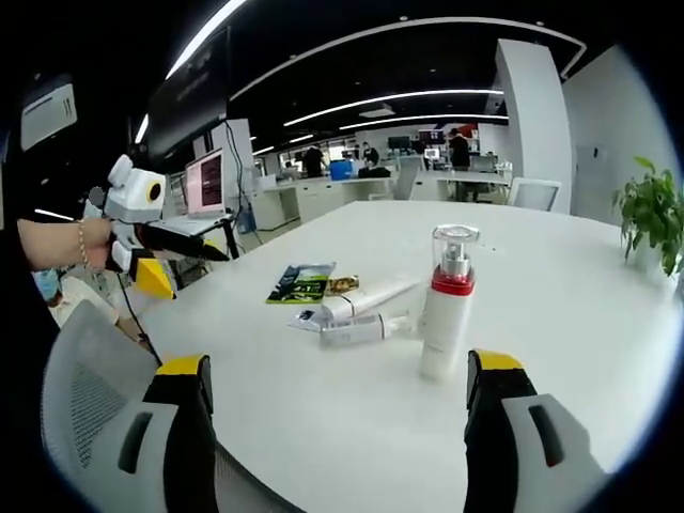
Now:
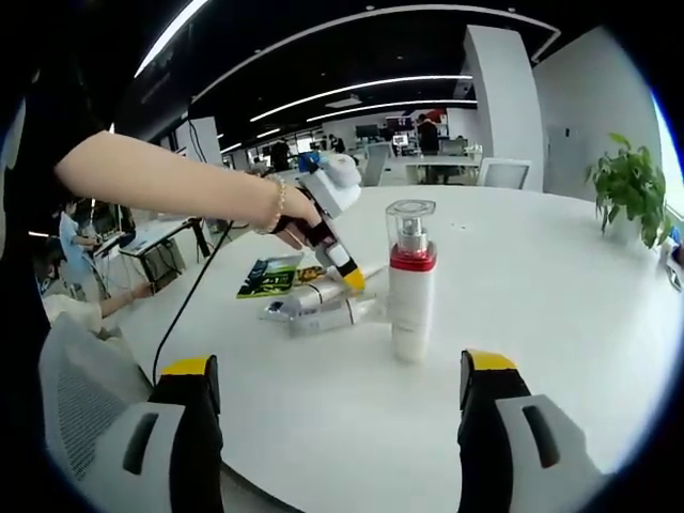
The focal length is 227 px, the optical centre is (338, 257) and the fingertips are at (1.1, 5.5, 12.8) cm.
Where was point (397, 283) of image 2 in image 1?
[433, 304]
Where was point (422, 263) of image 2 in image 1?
[462, 287]
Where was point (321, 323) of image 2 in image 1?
[352, 335]
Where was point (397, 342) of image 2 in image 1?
[426, 361]
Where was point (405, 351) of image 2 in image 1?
[434, 369]
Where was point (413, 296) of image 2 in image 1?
[448, 318]
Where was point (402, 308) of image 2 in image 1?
[436, 328]
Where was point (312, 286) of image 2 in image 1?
[345, 298]
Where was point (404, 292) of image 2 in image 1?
[440, 313]
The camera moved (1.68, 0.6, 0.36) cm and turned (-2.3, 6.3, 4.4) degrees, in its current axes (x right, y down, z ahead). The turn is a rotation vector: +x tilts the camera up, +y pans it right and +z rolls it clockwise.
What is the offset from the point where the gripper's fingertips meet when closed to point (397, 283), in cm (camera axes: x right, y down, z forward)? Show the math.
In image 1: (433, 304)
Lens distortion: too large to triangulate
Estimated depth ≈ 18.9 cm
Right of the camera ≈ 5.0 cm
Down from the camera ≈ 2.3 cm
Offset = (right, down, depth) - fingertips = (5.0, 2.3, 18.9) - (1.1, 5.5, 12.8) = (3.9, -3.2, 6.1) cm
Between the fingers? no
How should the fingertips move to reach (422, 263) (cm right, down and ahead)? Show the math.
In image 1: (462, 287)
Lens distortion: too large to triangulate
Estimated depth ≈ 16.9 cm
Right of the camera ≈ 6.6 cm
Down from the camera ≈ 0.5 cm
Offset = (right, down, depth) - fingertips = (6.6, 0.5, 16.9) - (1.1, 5.5, 12.8) = (5.5, -5.0, 4.1) cm
Between the fingers? no
